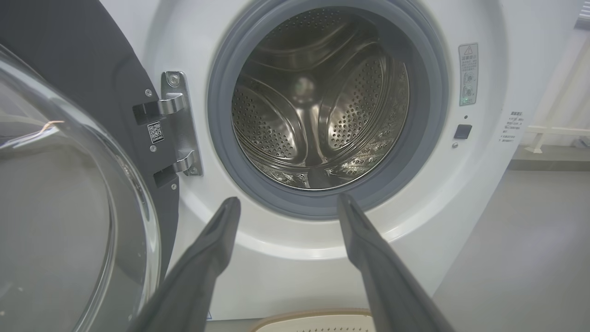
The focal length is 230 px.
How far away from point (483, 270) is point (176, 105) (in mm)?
925

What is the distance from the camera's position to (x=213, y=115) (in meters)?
0.295

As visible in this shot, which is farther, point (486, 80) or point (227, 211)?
point (486, 80)

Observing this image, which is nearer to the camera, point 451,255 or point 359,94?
point 451,255

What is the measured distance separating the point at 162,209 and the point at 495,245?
1.029 metres

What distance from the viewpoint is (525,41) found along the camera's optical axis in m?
0.264

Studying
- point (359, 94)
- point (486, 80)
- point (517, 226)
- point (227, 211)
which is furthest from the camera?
point (517, 226)

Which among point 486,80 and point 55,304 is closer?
point 55,304

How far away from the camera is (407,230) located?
412 millimetres

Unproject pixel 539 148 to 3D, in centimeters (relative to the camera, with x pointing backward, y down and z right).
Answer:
(-130.8, -17.6, 148.9)

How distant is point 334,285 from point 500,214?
3.051 feet

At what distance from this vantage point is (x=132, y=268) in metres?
0.185

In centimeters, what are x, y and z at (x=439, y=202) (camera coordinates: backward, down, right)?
(-39.0, 4.5, 25.2)

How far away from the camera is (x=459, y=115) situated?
32.6 centimetres

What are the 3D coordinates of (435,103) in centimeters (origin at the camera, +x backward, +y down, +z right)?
(-31.3, -10.3, 19.7)

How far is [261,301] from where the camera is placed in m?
0.476

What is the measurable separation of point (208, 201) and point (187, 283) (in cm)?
31.5

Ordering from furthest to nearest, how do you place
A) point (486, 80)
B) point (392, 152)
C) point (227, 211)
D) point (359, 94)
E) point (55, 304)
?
point (359, 94)
point (392, 152)
point (486, 80)
point (55, 304)
point (227, 211)

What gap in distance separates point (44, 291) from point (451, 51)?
1.574 ft

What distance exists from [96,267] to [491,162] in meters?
0.525

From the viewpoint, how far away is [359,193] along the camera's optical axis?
401 millimetres

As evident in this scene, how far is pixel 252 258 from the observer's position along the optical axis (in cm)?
40.6

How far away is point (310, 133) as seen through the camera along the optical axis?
0.683 meters
